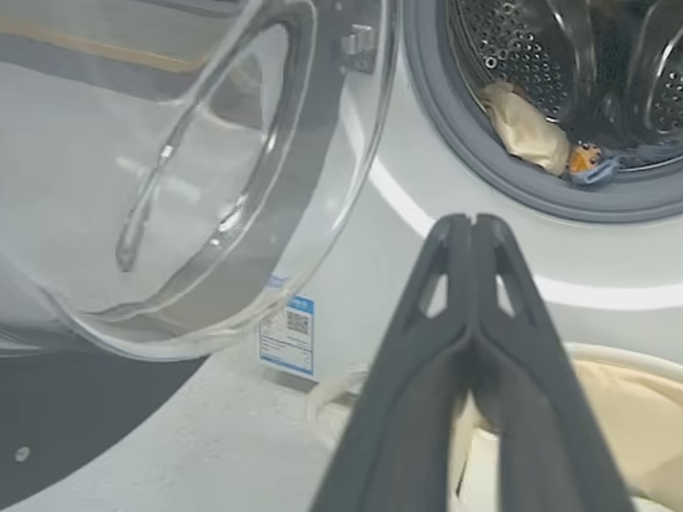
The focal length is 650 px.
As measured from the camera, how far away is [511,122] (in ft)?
1.897

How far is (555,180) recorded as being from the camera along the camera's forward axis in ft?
1.815

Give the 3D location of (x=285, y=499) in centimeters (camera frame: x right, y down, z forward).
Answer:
(-5.1, 24.0, 70.6)

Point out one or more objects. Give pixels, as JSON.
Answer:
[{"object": "clothes", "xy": [547, 138]}]

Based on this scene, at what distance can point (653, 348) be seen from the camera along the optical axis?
0.559 m

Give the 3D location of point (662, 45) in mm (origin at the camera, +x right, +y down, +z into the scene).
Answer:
(395, -259, 721)

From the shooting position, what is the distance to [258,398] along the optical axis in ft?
2.693

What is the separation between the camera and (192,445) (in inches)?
30.14

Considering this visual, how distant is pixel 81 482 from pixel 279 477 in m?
0.188

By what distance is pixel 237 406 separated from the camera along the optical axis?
81.1 cm

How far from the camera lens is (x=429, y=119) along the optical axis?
55.0 cm

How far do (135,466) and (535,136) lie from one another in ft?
1.722

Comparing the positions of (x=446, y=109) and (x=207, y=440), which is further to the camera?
(x=207, y=440)

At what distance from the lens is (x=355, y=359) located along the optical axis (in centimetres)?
73.0

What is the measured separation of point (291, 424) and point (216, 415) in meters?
0.086

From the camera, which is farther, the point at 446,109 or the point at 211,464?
the point at 211,464

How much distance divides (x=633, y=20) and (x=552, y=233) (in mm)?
372
